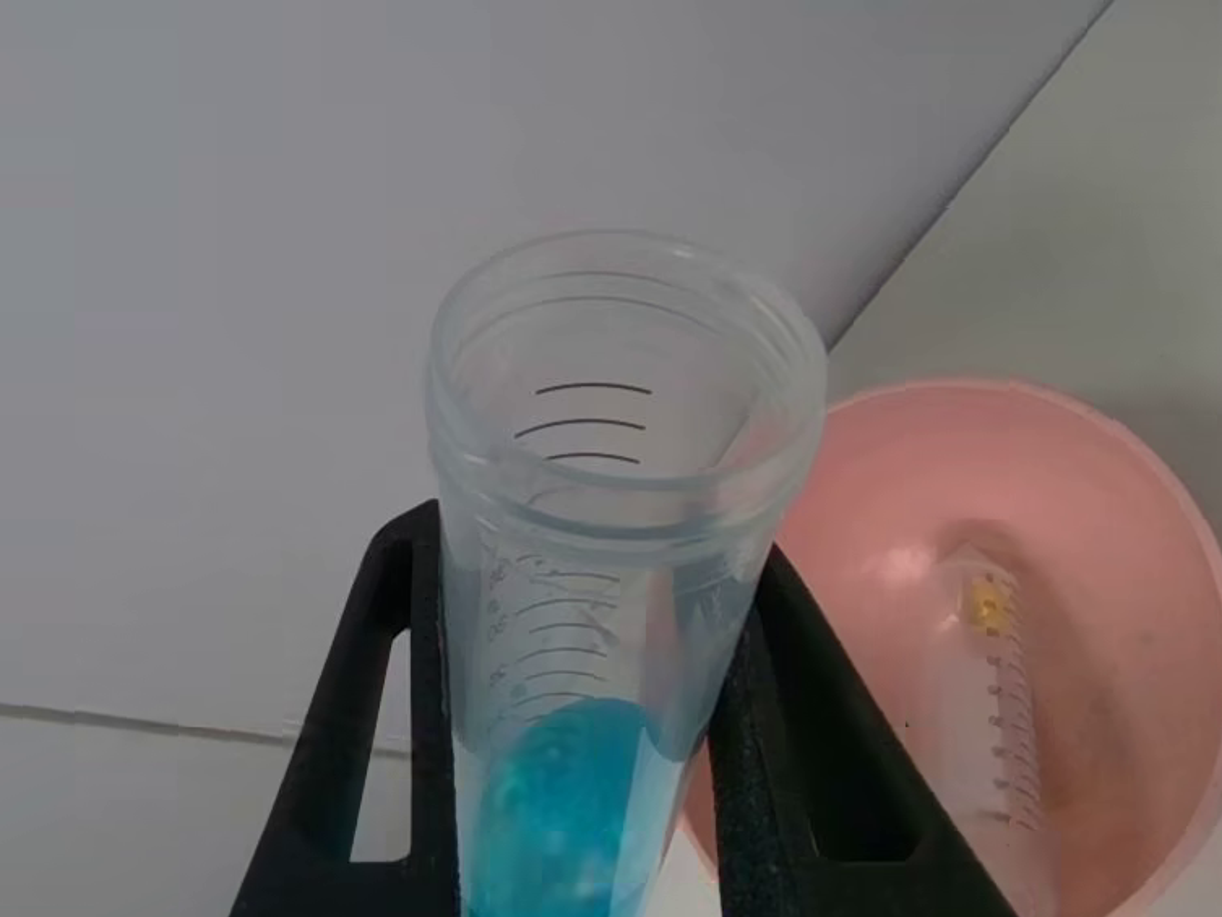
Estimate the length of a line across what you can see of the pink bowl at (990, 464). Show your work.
Real span ≈ 12.8 cm
Edge pixels: (893, 388), (1199, 848)
Span in the image = sqrt((1199 - 893)^2 + (848 - 388)^2) = 552 px
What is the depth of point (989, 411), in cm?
25.9
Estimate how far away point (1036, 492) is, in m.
0.278
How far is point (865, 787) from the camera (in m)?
0.086
